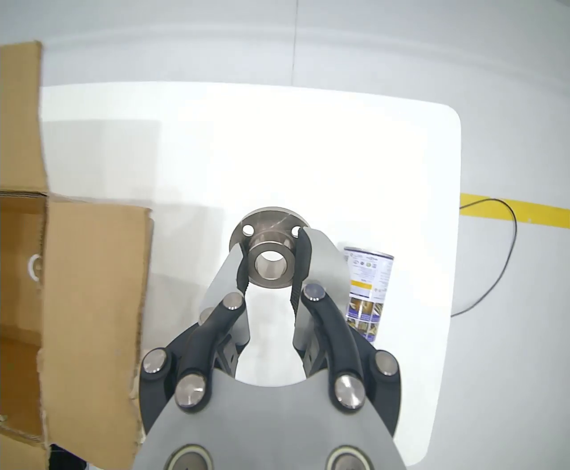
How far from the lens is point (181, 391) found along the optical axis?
0.054 m

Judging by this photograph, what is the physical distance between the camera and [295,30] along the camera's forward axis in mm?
1003

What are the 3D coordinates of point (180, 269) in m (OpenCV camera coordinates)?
(-0.157, 0.057, 0.330)

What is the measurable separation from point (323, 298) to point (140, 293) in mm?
147

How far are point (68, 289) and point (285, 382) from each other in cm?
29.7

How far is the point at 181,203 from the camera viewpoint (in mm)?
334

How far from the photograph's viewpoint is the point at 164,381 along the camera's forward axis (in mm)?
64

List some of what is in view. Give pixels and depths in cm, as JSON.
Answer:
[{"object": "flange", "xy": [269, 223], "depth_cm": 14.2}]

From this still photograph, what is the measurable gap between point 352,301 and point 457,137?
1.054 feet

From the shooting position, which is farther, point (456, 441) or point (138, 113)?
point (456, 441)

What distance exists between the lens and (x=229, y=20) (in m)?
1.004

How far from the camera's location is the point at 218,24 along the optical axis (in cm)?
100.1

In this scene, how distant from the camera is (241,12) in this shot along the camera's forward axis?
100.8 centimetres

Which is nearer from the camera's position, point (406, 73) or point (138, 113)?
point (138, 113)

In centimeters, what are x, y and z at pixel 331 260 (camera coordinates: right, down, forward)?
(2.3, 1.3, 10.0)

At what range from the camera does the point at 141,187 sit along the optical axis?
0.335 meters

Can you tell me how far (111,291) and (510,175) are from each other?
1.443 m
